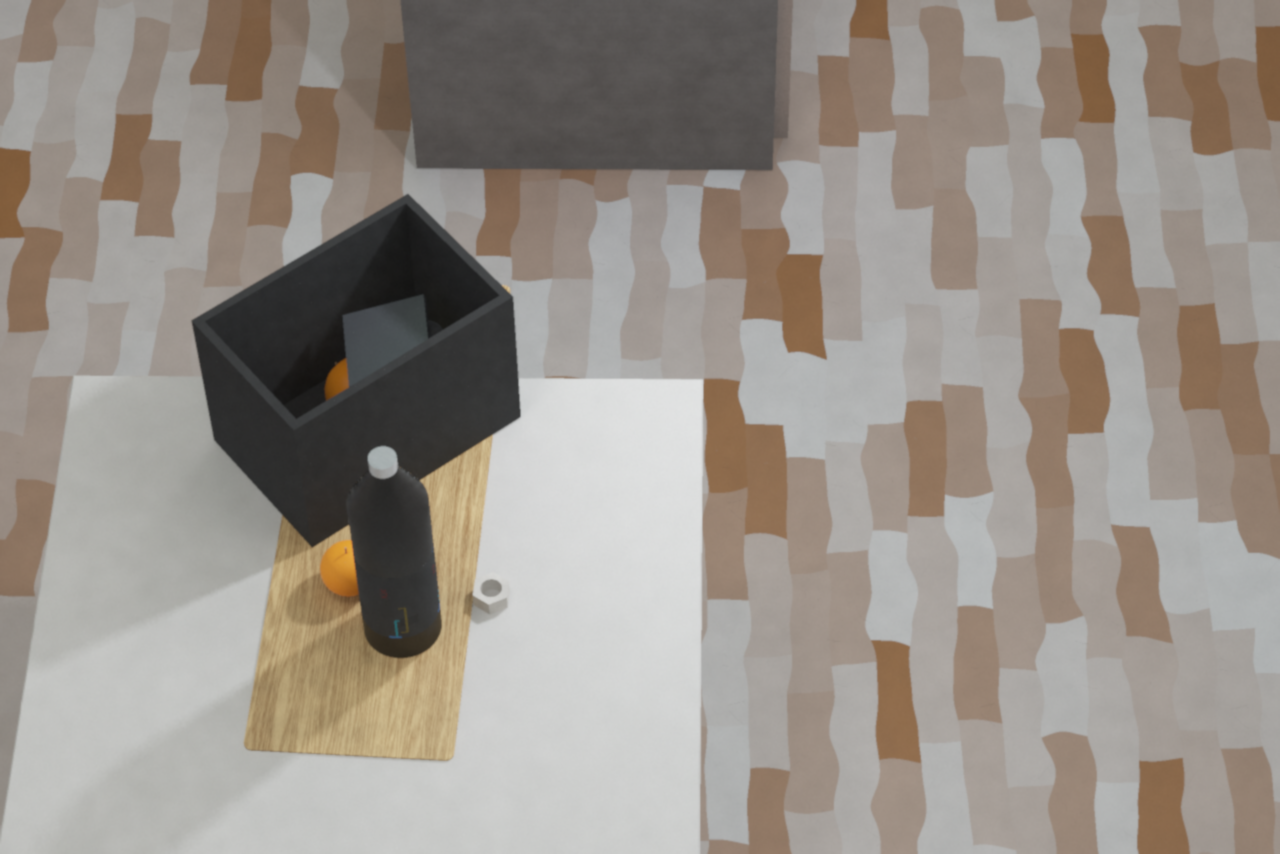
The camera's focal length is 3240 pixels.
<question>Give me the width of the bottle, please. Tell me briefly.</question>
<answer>Around 0.09 m across.</answer>
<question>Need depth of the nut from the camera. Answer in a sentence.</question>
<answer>The depth is 3.65 m.</answer>
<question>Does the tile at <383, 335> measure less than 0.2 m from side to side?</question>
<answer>yes</answer>
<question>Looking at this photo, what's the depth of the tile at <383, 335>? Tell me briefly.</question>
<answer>About 3.71 m.</answer>
